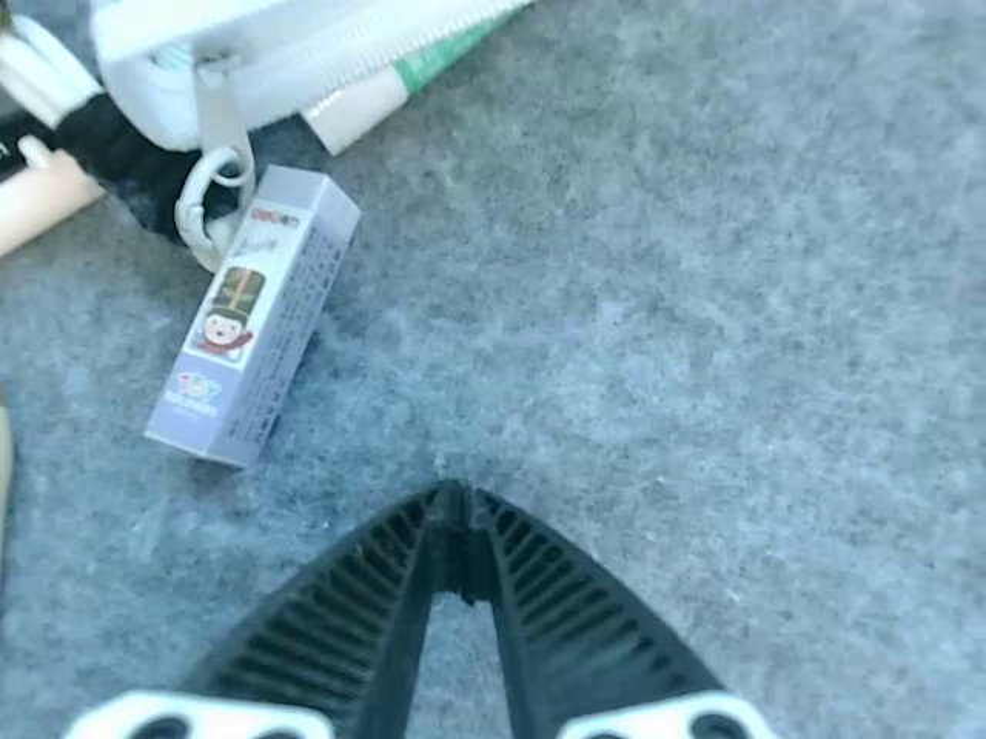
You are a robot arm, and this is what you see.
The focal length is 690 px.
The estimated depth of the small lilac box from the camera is 13.3 centimetres.
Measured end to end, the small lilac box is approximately 5.9 centimetres.
